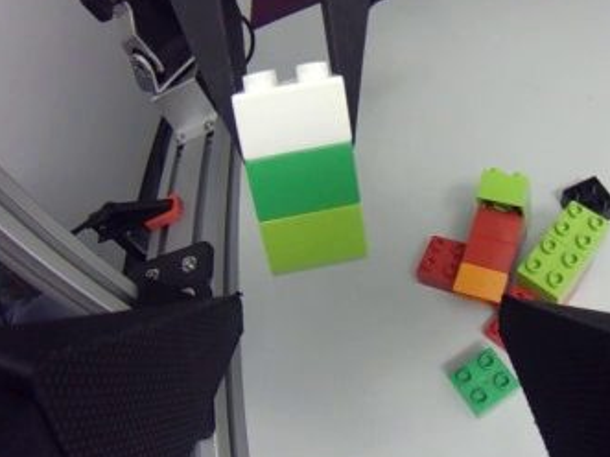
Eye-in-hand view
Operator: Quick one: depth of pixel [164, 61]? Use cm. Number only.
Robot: 40.8
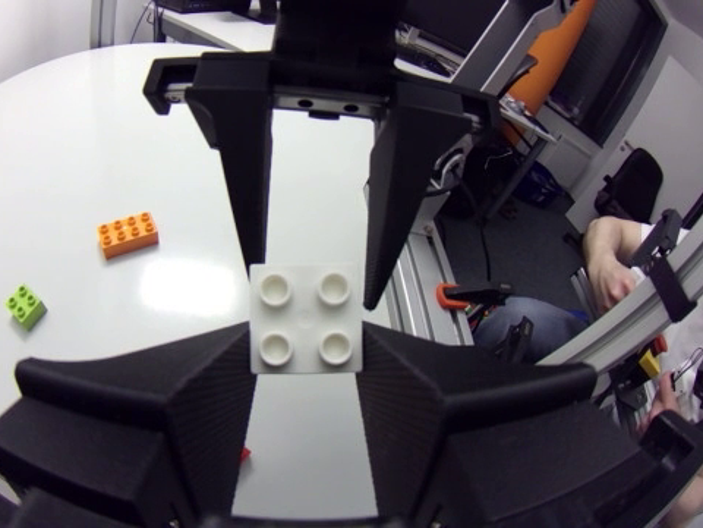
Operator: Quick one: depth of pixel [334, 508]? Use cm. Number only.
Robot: 22.4
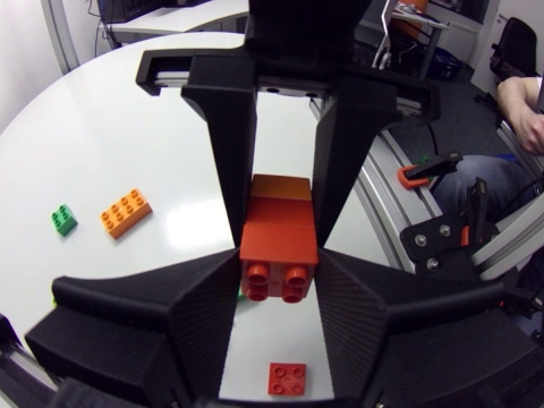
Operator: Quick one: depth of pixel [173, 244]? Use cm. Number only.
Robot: 27.6
